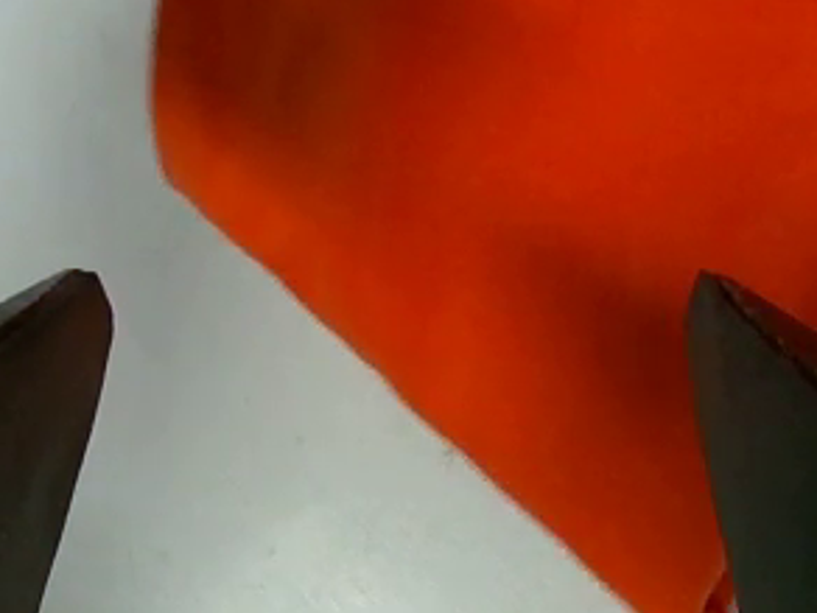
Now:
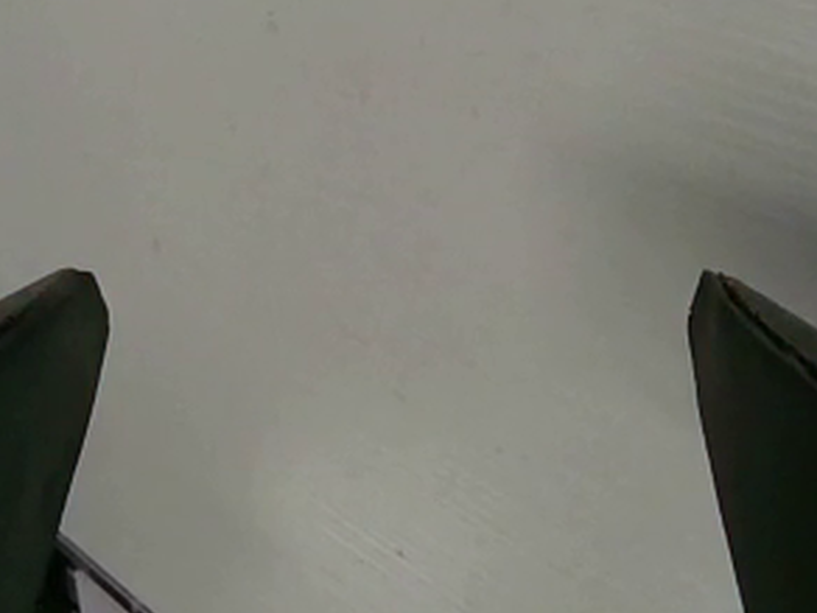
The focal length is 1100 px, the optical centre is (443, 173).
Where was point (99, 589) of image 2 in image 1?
out of view
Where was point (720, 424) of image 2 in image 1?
on the gripper
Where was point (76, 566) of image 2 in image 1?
out of view
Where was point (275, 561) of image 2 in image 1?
out of view
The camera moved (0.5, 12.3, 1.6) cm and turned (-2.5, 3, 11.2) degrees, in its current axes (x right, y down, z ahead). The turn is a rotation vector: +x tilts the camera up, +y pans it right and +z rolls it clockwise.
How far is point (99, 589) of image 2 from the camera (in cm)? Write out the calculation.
Match in image 1: out of view, so can't triangulate
Depth ≈ 53.5 cm
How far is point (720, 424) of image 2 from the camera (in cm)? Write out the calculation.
Match in image 1: it moves with the camera, so can't triangulate
Depth ≈ 13.7 cm
